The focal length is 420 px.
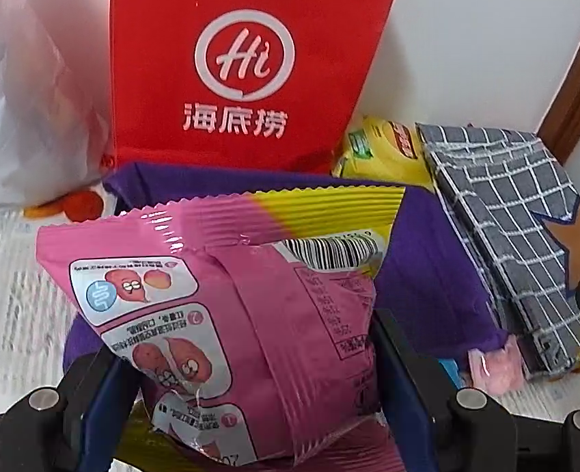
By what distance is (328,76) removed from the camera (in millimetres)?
349

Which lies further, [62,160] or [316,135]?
[316,135]

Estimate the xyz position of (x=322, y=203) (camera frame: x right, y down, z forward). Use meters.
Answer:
(0.009, -0.009, 0.114)

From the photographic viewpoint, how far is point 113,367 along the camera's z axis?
8.3 cm

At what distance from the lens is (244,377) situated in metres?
0.083

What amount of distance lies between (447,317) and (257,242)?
0.318m

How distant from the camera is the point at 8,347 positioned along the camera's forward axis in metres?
0.256

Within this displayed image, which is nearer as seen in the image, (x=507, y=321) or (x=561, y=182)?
(x=507, y=321)

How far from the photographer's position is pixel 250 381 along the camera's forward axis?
0.272 feet

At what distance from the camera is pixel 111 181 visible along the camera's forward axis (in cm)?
34.8

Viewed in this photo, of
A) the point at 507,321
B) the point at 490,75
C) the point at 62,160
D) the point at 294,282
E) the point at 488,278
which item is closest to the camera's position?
the point at 294,282

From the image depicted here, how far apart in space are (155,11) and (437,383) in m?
0.307

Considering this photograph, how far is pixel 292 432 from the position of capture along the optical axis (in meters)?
0.084

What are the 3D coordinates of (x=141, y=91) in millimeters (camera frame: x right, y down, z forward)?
(-125, -122, 326)

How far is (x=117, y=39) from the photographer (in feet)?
0.927

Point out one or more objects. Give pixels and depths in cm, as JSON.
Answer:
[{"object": "red paper bag", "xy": [250, 34], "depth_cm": 30.7}, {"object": "pink snack bag", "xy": [223, 315], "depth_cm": 8.5}, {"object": "purple cloth bin", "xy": [427, 274], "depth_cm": 40.0}]

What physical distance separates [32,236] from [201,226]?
1.011 ft

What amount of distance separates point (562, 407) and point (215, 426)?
0.406 meters
